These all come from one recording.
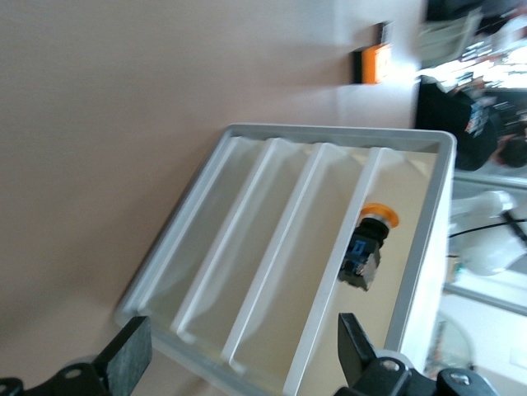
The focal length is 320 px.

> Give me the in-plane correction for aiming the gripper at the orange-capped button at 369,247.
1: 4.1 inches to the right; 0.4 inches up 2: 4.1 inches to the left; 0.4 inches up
1: 4.1 inches to the right; 0.4 inches up
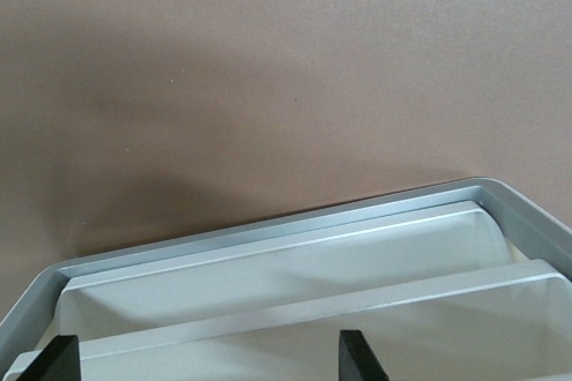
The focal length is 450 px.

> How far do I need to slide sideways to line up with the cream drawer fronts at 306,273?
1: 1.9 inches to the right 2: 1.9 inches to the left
1: 1.9 inches to the right
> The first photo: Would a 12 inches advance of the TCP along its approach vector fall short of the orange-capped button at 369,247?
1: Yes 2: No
2: No
